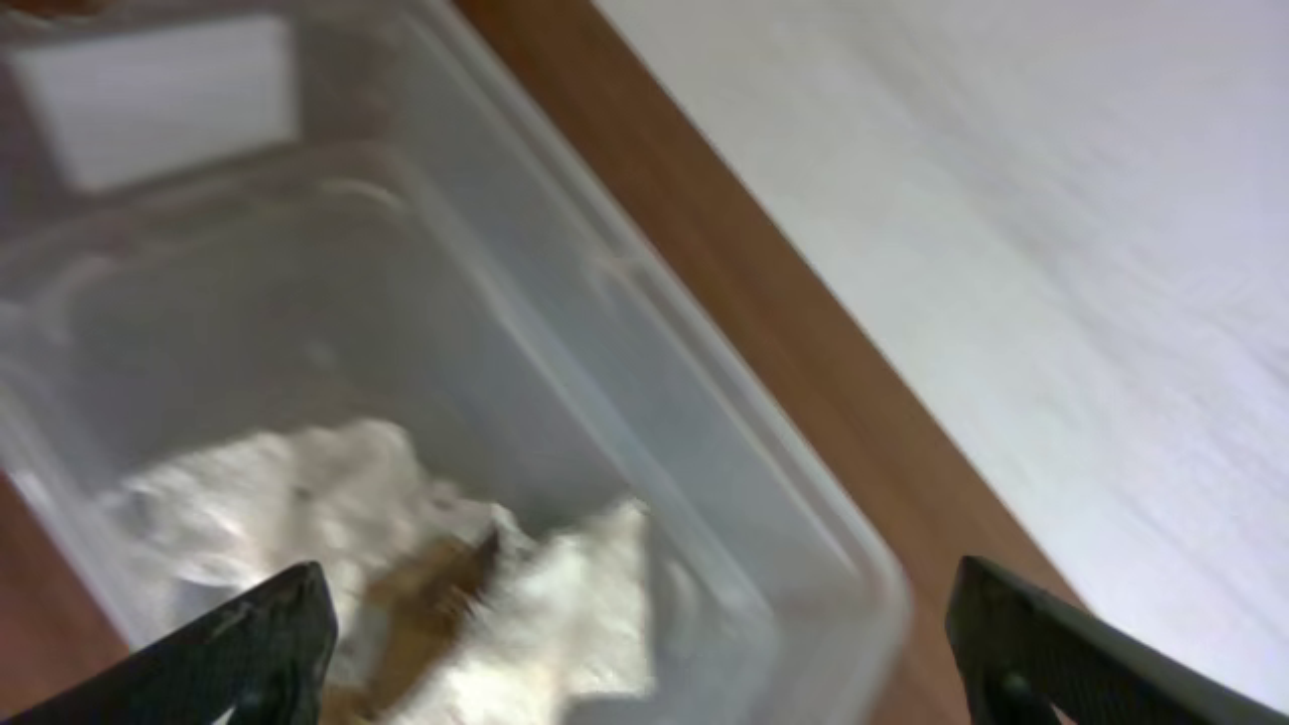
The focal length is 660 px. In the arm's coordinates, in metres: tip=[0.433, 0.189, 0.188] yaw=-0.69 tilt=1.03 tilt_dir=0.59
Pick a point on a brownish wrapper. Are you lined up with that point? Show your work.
Brownish wrapper: at (436, 581)
Going straight down, the gripper lands at: (430, 669)
Offset right in the picture ≈ -0.002 m
Offset up in the picture ≈ 0.031 m
Picture right, in the arm's axes = (cos(yaw), sin(yaw)) = (cos(-0.69), sin(-0.69)) = (0.771, -0.637)
Picture up, in the arm's axes = (-sin(yaw), cos(yaw)) = (0.637, 0.771)
Move = offset right × picture right + offset up × picture up = -0.002 × (0.771, -0.637) + 0.031 × (0.637, 0.771) = (0.018, 0.025) m
Target = tip + move = (0.433, 0.189) + (0.018, 0.025) = (0.451, 0.214) m
Distance to move = √(0.018² + 0.025²) = 0.031 m
Lined up (within 0.02 m)? 0.031 ≥ 0.02, so no
